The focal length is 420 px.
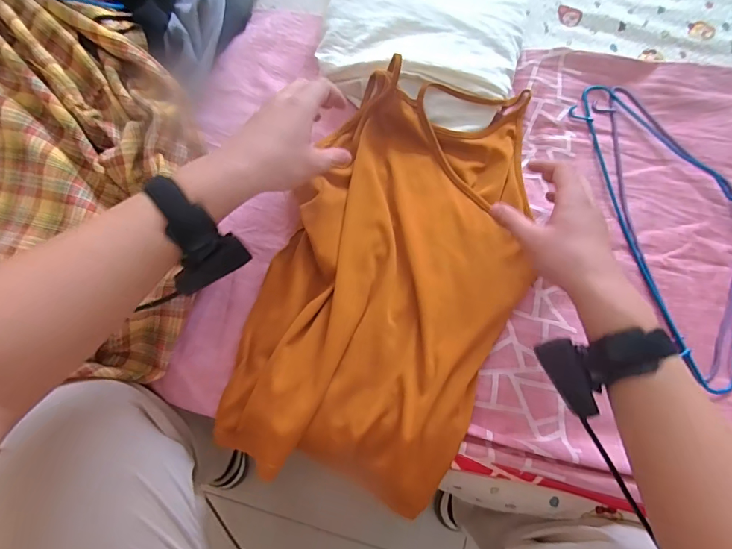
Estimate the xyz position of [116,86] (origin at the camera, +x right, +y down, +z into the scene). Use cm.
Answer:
(-27.7, -20.9, 46.8)

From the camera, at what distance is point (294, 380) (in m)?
0.43

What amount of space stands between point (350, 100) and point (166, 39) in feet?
0.79

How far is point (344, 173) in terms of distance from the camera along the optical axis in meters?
0.52

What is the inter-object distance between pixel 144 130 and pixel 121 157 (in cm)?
3.9

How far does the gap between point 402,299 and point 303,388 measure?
5.56 inches

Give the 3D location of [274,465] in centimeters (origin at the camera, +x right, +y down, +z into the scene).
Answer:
(-9.2, 19.1, 42.3)

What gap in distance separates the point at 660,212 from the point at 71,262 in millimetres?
622

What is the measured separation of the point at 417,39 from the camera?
0.54m

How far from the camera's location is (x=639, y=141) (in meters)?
0.56

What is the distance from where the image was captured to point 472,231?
504 millimetres

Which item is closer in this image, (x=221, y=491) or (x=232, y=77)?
(x=232, y=77)

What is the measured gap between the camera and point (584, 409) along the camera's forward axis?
0.36 m

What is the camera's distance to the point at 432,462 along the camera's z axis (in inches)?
16.42

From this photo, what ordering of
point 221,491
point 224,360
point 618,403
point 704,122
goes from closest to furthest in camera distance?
point 618,403 → point 224,360 → point 704,122 → point 221,491

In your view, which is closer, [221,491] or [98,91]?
[98,91]

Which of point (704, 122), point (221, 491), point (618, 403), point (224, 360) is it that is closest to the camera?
point (618, 403)

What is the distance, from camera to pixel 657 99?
1.874 feet

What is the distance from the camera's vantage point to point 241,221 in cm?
50.1

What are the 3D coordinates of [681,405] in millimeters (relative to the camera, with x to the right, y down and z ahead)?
(230, 95, 307)

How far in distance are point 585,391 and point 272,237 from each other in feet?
1.19

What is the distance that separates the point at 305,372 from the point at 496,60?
459 mm

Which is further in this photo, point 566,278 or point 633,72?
point 633,72
